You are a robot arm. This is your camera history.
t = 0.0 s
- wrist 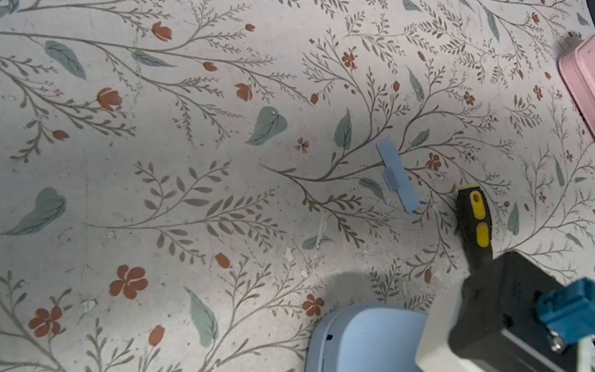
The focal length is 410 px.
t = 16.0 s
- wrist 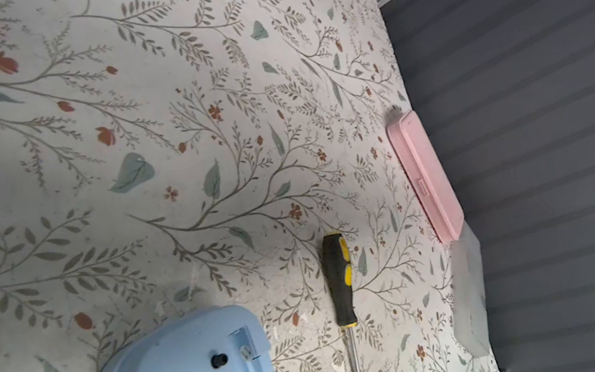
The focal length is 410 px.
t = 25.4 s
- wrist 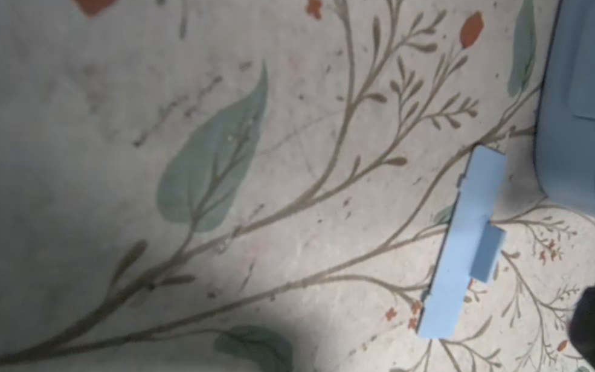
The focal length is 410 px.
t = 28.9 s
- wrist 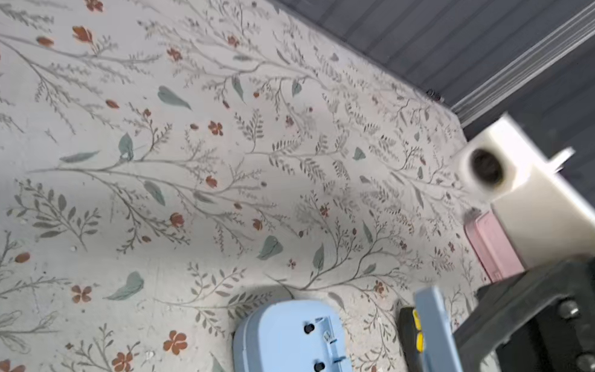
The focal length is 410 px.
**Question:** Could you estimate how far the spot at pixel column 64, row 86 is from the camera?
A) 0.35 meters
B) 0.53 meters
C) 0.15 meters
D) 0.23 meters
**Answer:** A

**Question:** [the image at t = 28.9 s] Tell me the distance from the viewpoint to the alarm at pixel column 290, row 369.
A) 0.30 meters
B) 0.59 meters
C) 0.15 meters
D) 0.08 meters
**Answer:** A

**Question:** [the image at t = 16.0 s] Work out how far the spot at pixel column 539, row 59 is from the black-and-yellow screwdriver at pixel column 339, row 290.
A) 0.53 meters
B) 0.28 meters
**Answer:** A

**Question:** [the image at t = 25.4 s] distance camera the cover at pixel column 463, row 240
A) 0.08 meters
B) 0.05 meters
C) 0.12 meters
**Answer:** C

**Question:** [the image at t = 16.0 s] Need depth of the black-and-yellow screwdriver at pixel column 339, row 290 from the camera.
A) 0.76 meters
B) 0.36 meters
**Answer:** B

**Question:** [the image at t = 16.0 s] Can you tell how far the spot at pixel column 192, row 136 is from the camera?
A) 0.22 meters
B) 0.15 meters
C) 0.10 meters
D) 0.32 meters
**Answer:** D

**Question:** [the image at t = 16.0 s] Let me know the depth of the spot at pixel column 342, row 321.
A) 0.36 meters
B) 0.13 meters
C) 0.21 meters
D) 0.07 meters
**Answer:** A

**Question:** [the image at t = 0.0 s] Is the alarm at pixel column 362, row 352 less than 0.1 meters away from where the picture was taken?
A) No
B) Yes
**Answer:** A

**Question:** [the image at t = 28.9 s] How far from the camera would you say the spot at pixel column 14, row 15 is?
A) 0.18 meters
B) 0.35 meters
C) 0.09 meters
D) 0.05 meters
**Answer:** B

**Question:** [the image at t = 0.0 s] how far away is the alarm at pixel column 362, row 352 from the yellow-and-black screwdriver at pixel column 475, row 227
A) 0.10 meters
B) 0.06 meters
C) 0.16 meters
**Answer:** C

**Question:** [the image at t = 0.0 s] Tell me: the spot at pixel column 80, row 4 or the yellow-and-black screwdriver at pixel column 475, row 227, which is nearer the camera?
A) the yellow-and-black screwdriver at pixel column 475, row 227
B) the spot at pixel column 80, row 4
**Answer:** B

